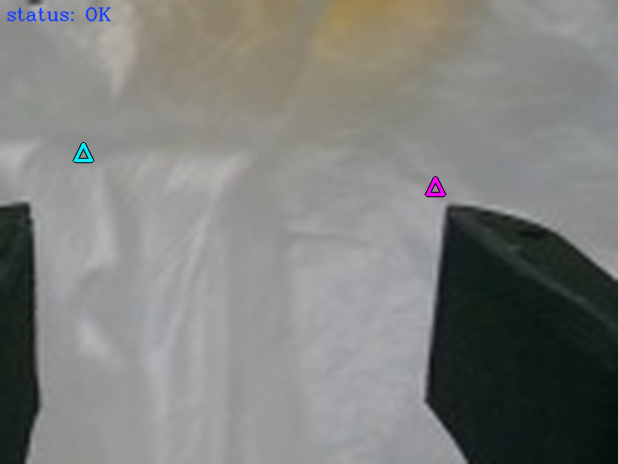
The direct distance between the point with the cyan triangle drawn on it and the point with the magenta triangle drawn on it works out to 0.107 m.
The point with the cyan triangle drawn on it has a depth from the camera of 0.282 m.
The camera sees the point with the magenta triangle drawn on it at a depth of 0.248 m.
